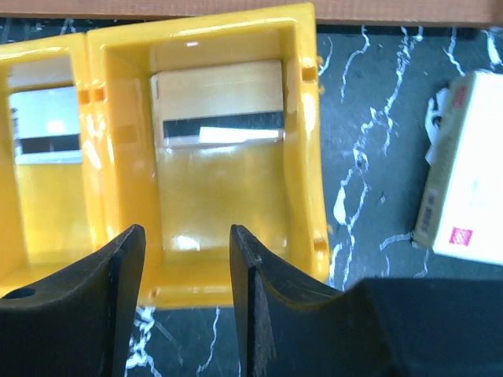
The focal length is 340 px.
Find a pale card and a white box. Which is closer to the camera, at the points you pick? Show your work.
Pale card: at (45, 126), depth ≈ 26.5 cm
White box: at (489, 166), depth ≈ 20.0 cm
Depths: 20.0 < 26.5
Answer: white box
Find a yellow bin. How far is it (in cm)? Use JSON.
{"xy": [317, 157], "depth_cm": 17.8}
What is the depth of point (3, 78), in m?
0.225
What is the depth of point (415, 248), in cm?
24.5
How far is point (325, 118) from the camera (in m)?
0.243
